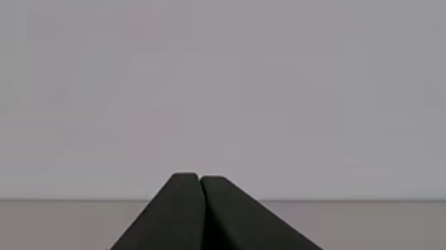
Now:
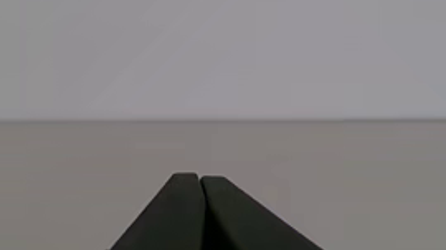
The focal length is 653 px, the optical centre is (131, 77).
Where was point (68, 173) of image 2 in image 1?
[59, 239]
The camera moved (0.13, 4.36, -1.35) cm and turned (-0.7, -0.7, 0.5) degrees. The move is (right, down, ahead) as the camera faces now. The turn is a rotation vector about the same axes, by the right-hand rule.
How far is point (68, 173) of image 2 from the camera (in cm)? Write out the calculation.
Match in image 1: (59, 239)
Lens distortion: small
With the camera's turn undone = (59, 239) rotated by (0.7, 0.7, -0.5) degrees = (69, 231)
Disparity in y = 231 − 173 = 58 px
Pixels from centre = 231 − 77 = 154 px
Depth = (focal length × move down − pixels from centre × move ahead) / disparity = (653 × 4.36 − 154 × (-1.35)) / 58 = (2847.08 − (-207.9)) / 58 = 3054.98 / 58 = 52.7 cm
